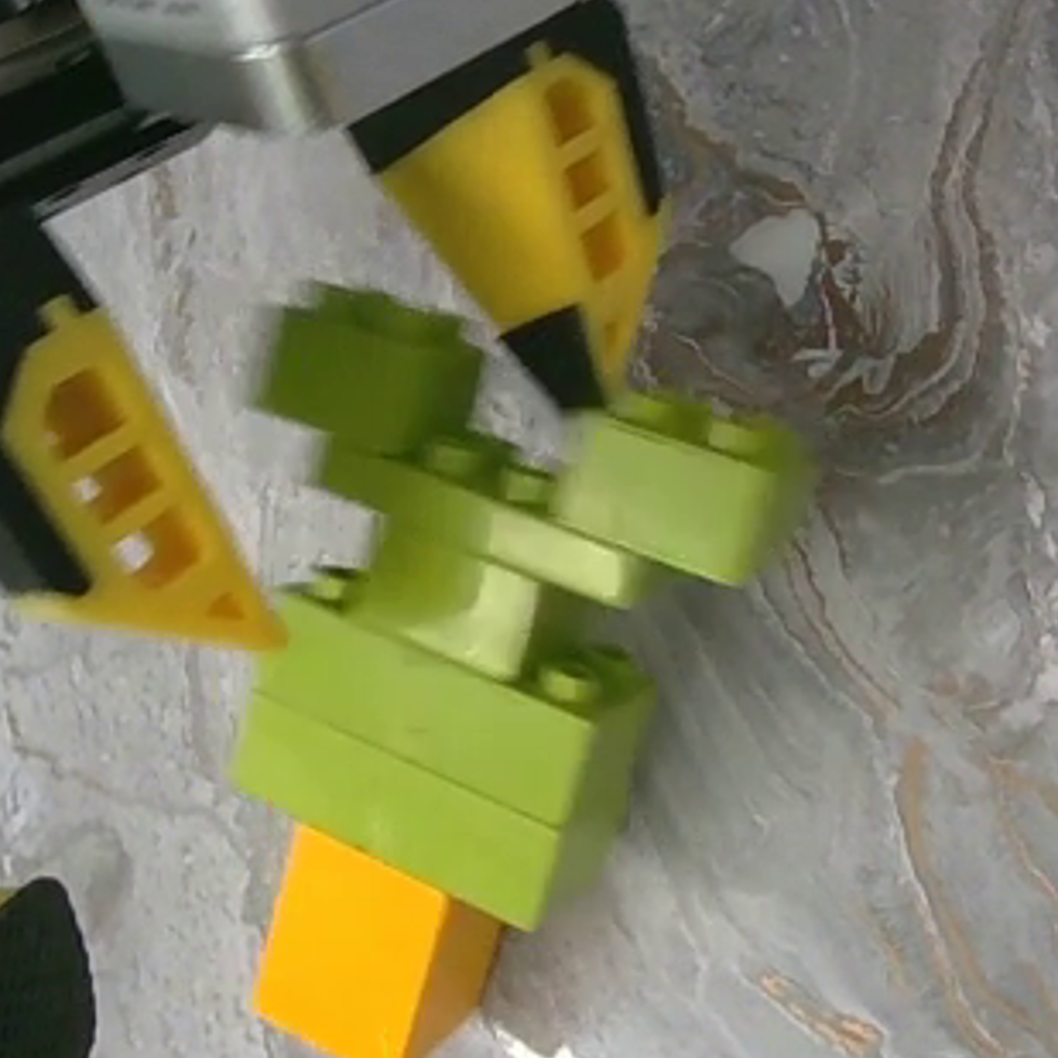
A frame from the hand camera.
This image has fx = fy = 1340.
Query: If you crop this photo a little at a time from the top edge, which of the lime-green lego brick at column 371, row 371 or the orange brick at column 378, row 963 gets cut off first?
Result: the lime-green lego brick
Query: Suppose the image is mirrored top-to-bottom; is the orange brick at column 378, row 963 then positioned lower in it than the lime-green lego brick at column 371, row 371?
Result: no
